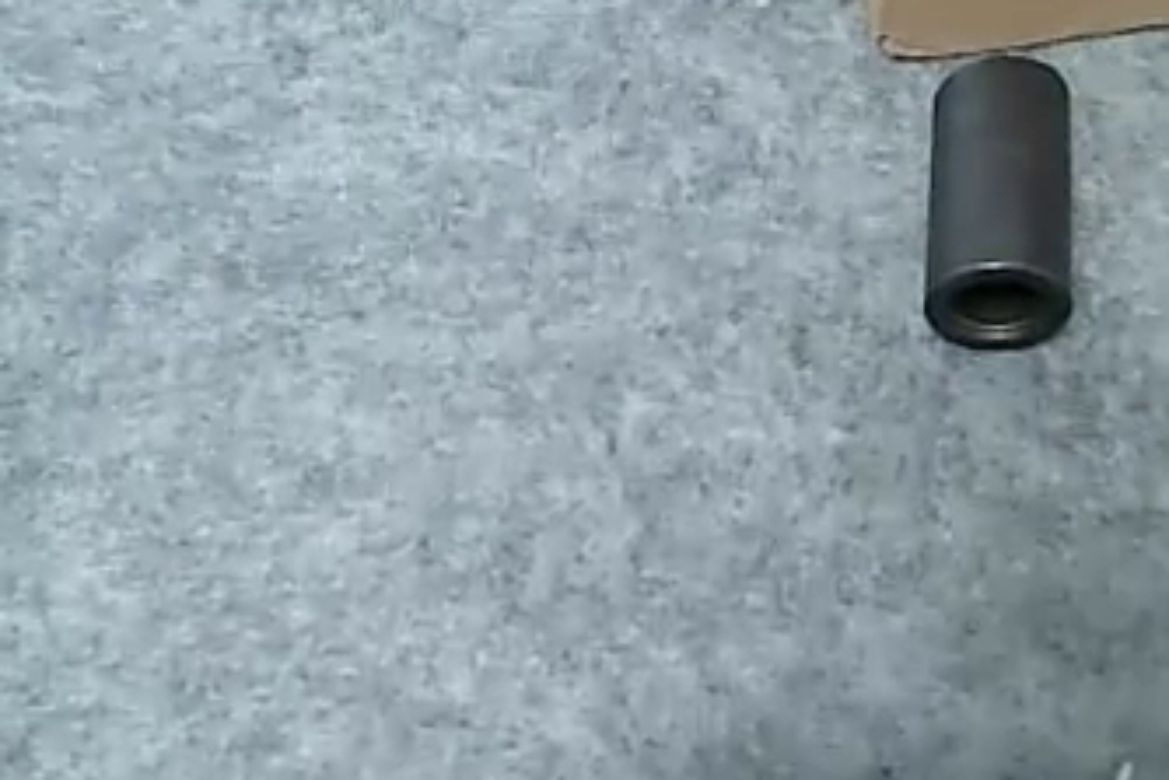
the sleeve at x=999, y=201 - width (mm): 18
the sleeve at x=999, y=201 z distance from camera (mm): 197
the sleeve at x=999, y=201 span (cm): 3.8
